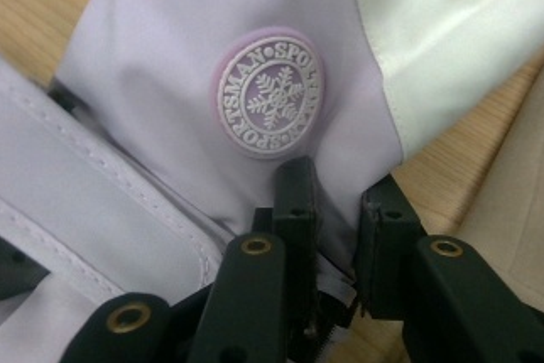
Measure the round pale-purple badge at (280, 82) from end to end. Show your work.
True span: about 2.9 cm
Edges: (228, 135), (314, 49)
Span in pixels = sqrt((314 - 228)^2 + (135 - 49)^2) = 122 px
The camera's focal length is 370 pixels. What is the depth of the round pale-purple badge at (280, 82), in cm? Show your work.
Depth = focal length * true span / span in pixels = 370 * 2.9 / 122 = 8.8 cm
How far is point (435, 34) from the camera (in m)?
0.08
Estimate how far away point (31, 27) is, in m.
0.17
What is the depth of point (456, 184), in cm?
13.6
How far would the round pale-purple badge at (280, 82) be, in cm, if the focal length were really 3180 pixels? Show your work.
Depth = focal length * true span / span in pixels = 3180 * 2.9 / 122 = 75.6 cm
